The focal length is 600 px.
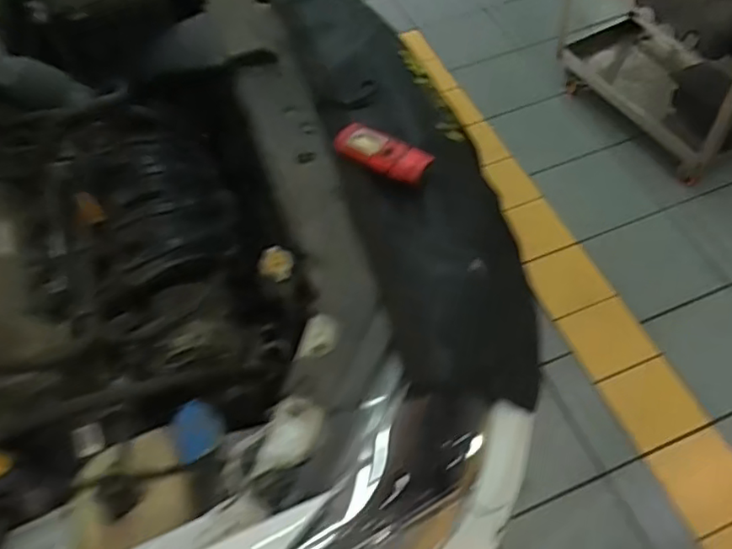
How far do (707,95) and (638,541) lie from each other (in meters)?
1.463

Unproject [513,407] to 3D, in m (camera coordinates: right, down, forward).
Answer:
(0.207, 0.186, 0.826)

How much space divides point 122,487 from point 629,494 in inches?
43.05

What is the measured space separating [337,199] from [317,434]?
36.0 cm

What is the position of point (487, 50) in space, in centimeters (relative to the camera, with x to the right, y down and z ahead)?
(51.1, -94.1, 248.8)

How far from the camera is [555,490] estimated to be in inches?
53.39

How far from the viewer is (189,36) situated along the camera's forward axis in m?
1.119

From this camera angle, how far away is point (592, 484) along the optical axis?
131.3cm

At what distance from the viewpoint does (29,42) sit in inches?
42.34

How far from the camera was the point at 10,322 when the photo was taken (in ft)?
2.545

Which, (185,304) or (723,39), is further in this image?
(723,39)

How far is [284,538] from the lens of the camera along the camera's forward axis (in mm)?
586

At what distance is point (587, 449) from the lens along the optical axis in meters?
1.389

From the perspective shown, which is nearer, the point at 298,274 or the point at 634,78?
the point at 298,274

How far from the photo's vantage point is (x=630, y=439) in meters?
1.416

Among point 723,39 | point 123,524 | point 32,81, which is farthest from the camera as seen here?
point 723,39

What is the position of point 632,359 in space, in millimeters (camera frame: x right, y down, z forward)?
(716, 228, 1564)

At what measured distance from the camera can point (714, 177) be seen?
5.983 feet

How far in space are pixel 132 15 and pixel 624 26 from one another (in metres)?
1.915

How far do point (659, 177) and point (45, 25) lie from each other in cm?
175.1

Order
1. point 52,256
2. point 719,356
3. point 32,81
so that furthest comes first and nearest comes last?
point 719,356, point 32,81, point 52,256

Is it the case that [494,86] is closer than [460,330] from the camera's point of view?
No

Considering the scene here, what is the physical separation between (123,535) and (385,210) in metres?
0.502
